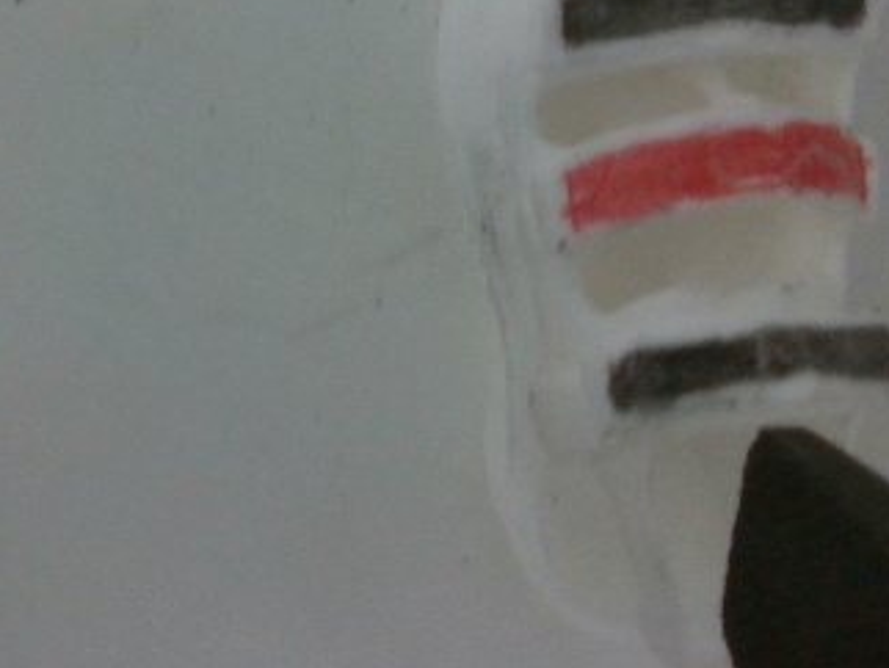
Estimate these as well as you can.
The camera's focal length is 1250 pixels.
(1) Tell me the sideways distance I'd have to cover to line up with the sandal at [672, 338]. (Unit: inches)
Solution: 1.8 to the right
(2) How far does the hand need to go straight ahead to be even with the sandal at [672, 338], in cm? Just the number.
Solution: 5.3
